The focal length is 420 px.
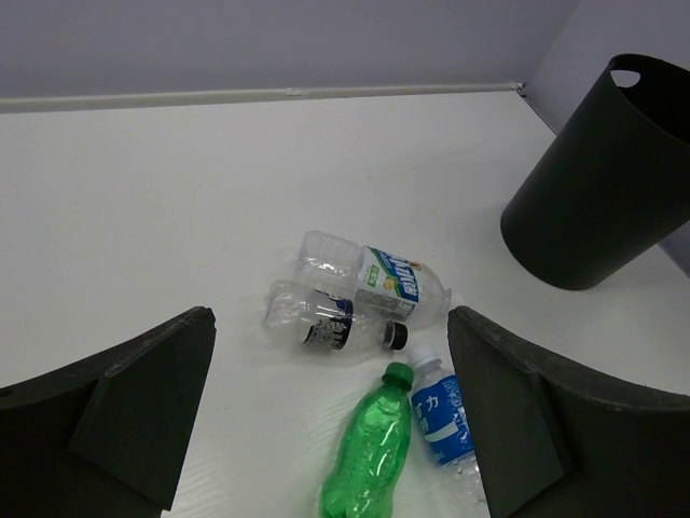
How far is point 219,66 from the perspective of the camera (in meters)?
0.652

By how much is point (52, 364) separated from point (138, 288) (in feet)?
0.339

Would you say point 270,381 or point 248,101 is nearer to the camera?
point 270,381

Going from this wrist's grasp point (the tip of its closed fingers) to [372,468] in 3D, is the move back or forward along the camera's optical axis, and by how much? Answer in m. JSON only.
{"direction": "forward", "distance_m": 0.209}

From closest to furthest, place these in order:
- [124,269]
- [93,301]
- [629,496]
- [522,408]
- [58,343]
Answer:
[629,496], [522,408], [58,343], [93,301], [124,269]

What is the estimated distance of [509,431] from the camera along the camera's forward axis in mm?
97

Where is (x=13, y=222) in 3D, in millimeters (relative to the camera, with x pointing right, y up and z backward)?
(-366, 46, -456)

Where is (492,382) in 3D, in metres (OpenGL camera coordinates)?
(0.037, -0.030, -0.108)

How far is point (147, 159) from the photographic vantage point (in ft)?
1.809

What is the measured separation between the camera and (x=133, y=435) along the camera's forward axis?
0.093 metres

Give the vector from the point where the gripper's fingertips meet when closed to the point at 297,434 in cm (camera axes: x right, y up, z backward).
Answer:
(-4.3, -14.5, -25.2)

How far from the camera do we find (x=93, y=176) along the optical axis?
20.32 inches

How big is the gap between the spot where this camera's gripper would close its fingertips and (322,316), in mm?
267

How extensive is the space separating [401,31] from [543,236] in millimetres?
433

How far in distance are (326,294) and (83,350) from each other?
0.781 feet

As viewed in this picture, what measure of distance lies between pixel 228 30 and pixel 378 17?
24.5 centimetres

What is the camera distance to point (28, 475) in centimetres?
6.3

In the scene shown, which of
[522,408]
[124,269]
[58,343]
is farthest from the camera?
[124,269]

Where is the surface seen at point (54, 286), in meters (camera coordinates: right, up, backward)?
(-0.300, -0.022, -0.426)

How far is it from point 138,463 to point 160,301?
14.95 inches

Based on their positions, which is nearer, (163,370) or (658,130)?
(163,370)

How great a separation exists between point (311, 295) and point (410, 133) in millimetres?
418

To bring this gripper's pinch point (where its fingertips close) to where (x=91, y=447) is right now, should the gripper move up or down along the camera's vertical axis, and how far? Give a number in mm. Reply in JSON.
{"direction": "down", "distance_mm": 18}

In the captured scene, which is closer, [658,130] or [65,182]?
[658,130]

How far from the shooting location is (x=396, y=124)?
725 millimetres

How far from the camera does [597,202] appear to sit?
48.3 centimetres

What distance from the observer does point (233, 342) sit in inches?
17.24
